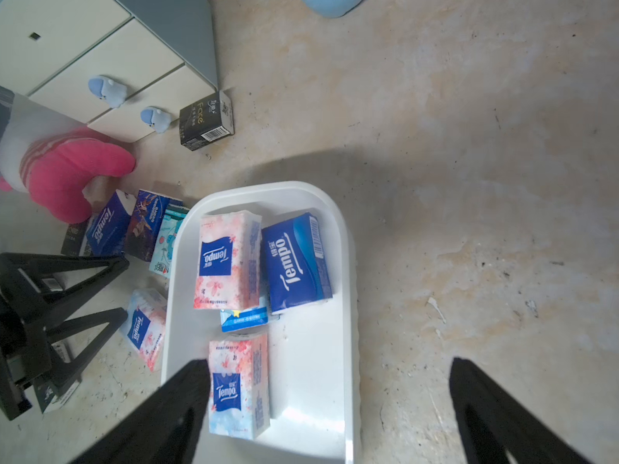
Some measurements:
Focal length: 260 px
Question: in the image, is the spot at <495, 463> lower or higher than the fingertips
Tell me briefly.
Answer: The spot at <495, 463> is lower in the image.

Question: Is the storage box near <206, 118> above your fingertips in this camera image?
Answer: Yes.

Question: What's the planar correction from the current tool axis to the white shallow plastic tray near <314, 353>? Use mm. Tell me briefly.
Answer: Move 5 mm left and 115 mm down.

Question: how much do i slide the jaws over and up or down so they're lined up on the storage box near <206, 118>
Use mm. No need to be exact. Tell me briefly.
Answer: Approximately 134 mm left and 59 mm up.

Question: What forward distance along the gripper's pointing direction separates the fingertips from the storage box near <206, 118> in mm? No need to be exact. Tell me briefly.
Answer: That'd be 261 mm.

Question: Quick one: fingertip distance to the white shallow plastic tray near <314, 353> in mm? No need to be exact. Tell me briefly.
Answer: It's 154 mm.

